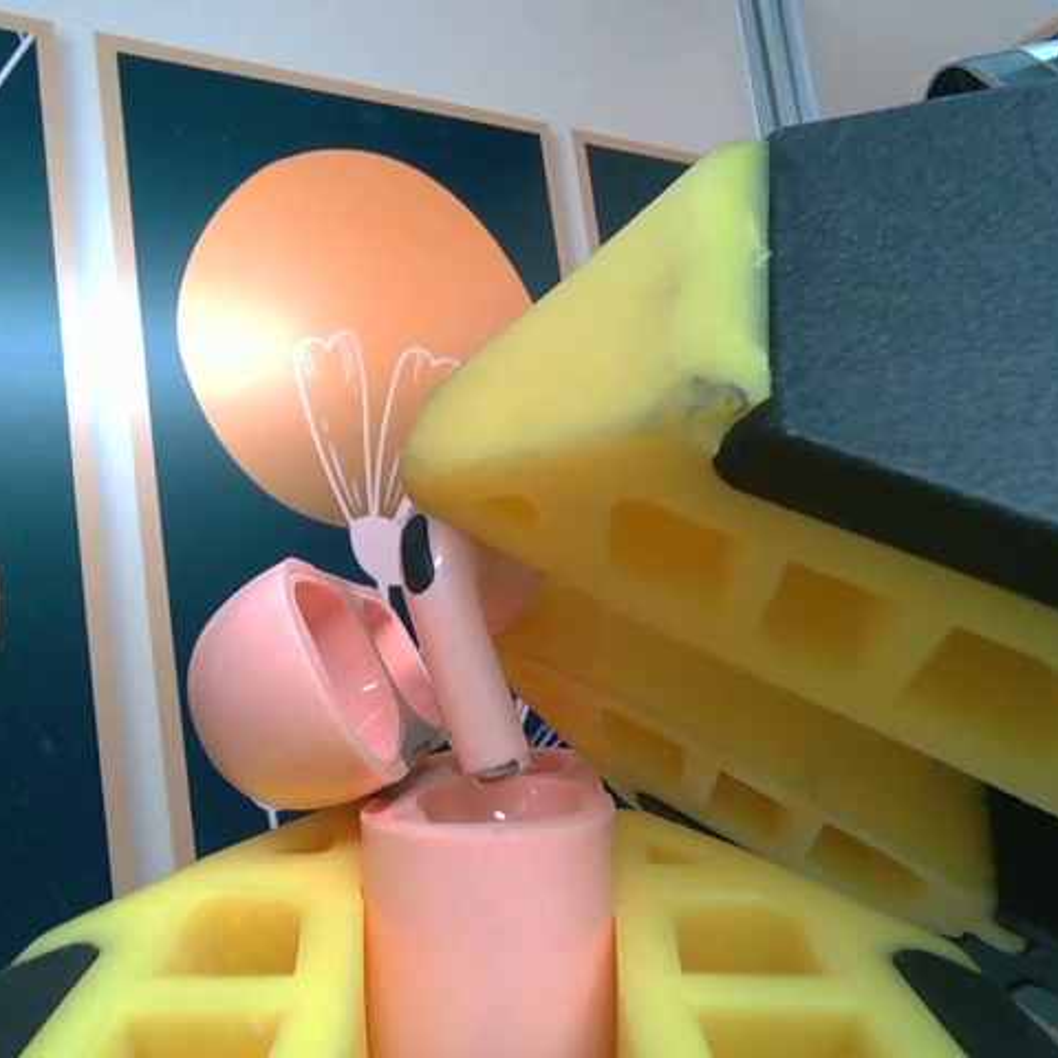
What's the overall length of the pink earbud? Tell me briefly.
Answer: Roughly 24 mm at its longest.
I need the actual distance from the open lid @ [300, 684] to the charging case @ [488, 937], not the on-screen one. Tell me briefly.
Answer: Around 24 mm, point to point.
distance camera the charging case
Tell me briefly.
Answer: 63 mm or so.
